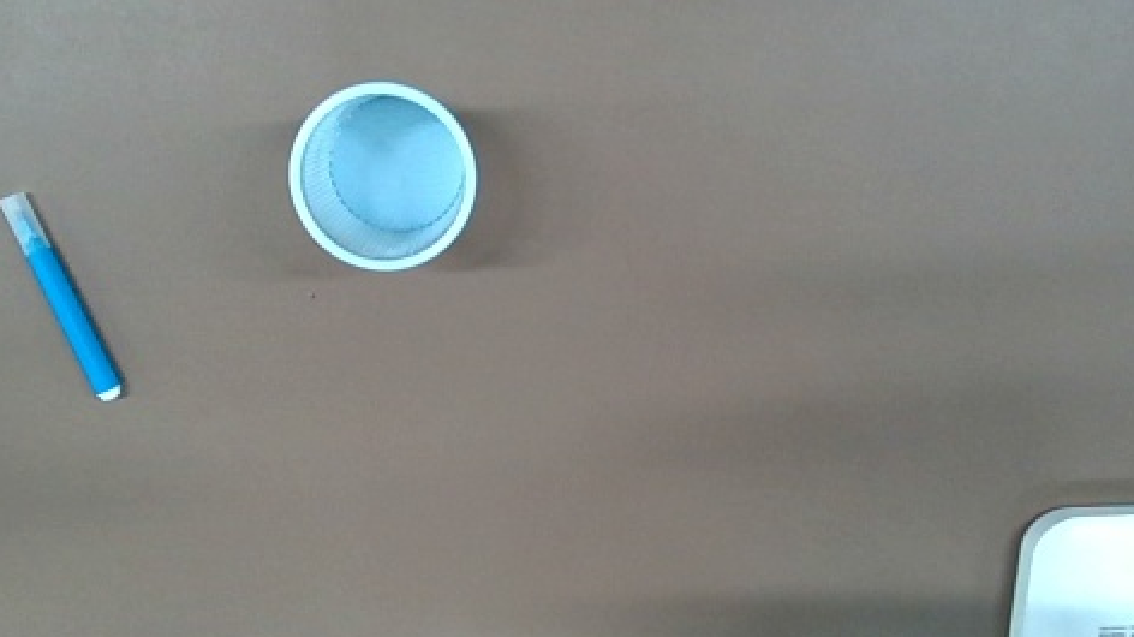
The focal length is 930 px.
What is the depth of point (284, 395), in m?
0.577
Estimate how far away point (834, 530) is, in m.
0.601
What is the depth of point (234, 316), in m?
0.563
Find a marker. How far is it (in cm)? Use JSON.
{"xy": [39, 248], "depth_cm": 54.6}
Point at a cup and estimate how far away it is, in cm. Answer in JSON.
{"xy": [385, 176], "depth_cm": 53.9}
